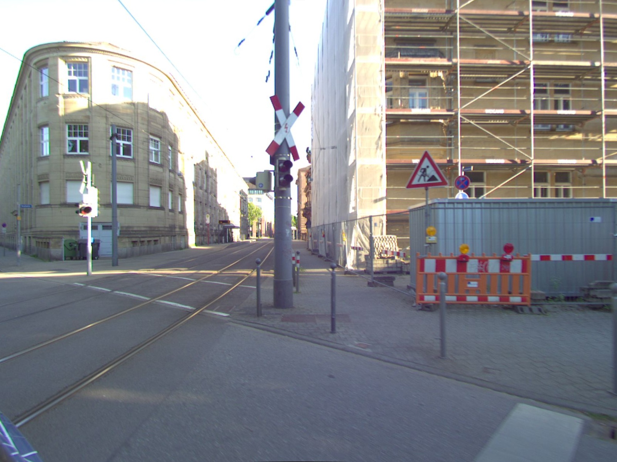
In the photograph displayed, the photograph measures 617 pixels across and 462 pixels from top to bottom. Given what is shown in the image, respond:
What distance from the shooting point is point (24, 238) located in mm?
33957

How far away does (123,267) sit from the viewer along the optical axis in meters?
20.3

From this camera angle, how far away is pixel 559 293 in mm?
8313

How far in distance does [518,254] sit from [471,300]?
1222mm

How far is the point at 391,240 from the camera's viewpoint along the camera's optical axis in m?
14.5

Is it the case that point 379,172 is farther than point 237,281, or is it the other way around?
point 379,172

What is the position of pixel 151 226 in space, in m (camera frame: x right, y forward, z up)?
(-13.17, 32.02, 0.33)

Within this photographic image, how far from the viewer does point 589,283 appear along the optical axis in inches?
305

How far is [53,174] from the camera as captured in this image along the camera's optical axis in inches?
1135

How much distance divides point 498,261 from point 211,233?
52098mm

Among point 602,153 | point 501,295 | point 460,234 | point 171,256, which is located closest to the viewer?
point 501,295

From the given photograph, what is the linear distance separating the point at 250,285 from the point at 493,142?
42.0 ft

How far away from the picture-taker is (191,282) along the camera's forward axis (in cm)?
1258

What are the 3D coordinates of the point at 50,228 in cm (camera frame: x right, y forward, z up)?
(-1952, 2880, 19)

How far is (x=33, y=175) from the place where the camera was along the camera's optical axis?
1187 inches

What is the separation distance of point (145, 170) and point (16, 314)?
2598 cm

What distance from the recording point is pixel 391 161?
56.1 feet

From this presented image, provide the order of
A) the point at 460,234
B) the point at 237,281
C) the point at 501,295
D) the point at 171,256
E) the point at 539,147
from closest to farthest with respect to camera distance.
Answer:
the point at 501,295
the point at 460,234
the point at 237,281
the point at 539,147
the point at 171,256

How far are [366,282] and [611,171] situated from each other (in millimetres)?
13716

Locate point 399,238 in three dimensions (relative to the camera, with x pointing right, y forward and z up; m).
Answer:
(4.02, 17.01, -0.30)

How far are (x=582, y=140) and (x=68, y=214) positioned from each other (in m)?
32.4

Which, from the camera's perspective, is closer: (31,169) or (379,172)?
(379,172)

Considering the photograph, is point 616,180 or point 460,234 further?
point 616,180
